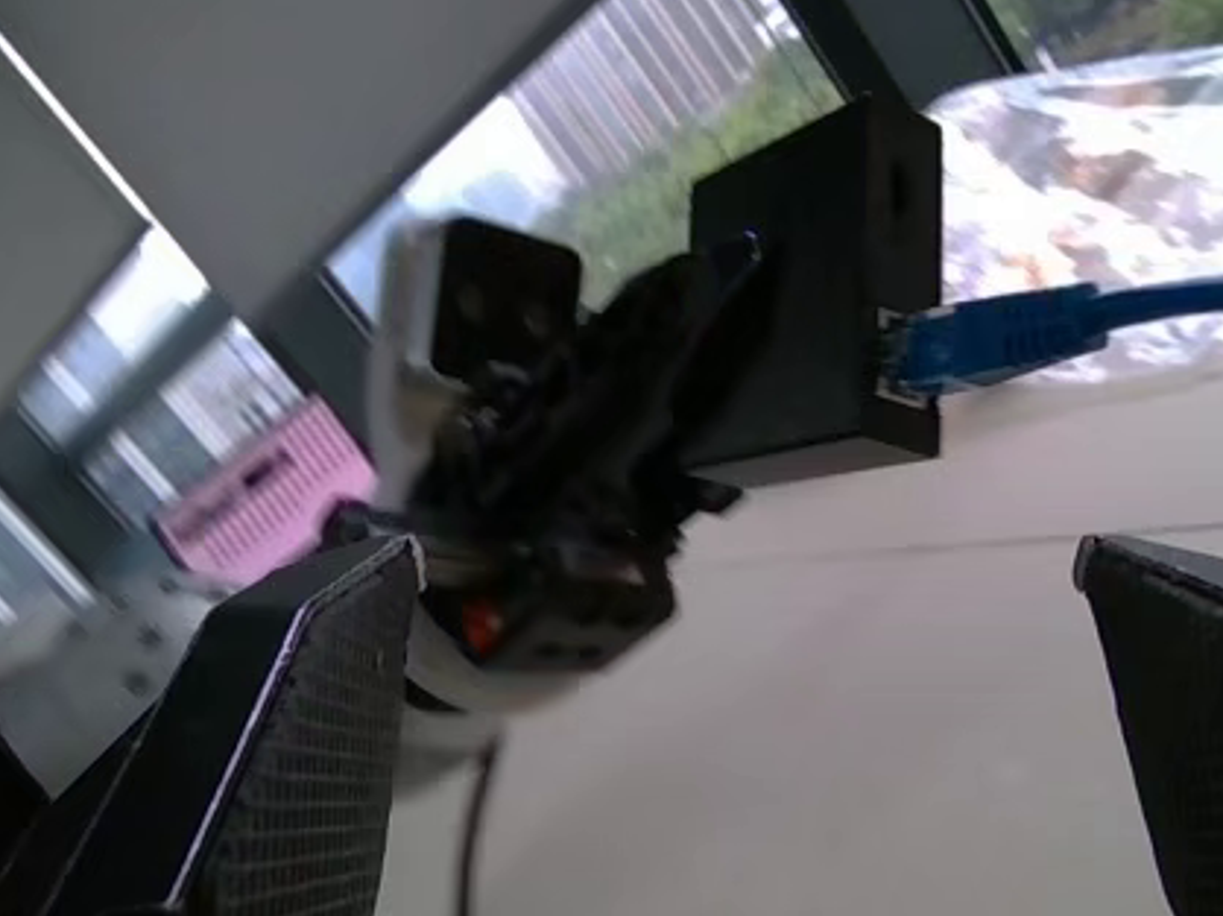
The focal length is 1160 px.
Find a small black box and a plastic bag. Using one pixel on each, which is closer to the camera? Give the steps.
Small black box: pixel (838, 200), depth ≈ 17.3 cm
Plastic bag: pixel (1119, 171), depth ≈ 51.5 cm
Compare the depths: 17.3 < 51.5
Closer: small black box
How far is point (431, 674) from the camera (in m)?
0.233
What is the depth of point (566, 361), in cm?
20.4
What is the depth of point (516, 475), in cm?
21.1
